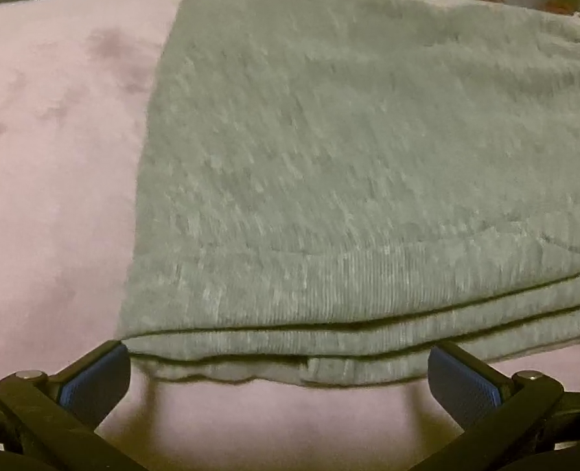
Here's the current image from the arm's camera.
In this image, the depth of pixel (x=254, y=324) is roughly 169 millimetres.
Out of pixel (x=490, y=298) and pixel (x=37, y=98), the one further from the camera is pixel (x=37, y=98).
In the comparison between pixel (x=565, y=412) and pixel (x=65, y=6), the closer to the camera is pixel (x=565, y=412).
Pixel (x=520, y=273) is at a depth of 176 millimetres.
